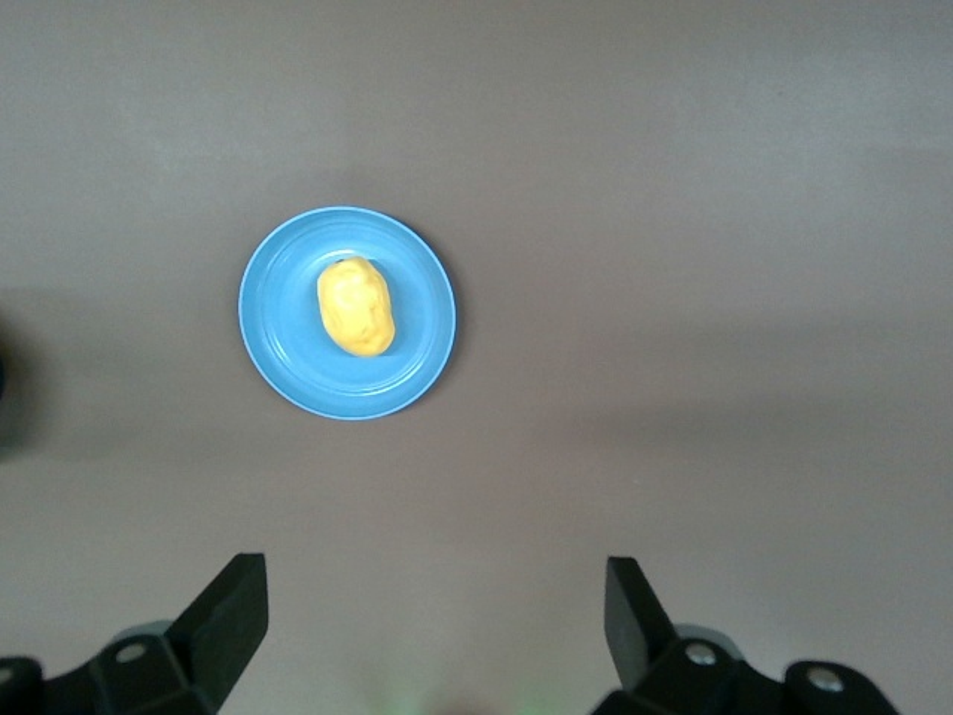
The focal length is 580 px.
Turn this picture through a half turn: is the blue plate located at column 332, row 383 then on the left or right of it?
Answer:
right
Mirror this picture across its horizontal midline: is the blue plate located at column 332, row 383 now left or right of centre?
Answer:
left
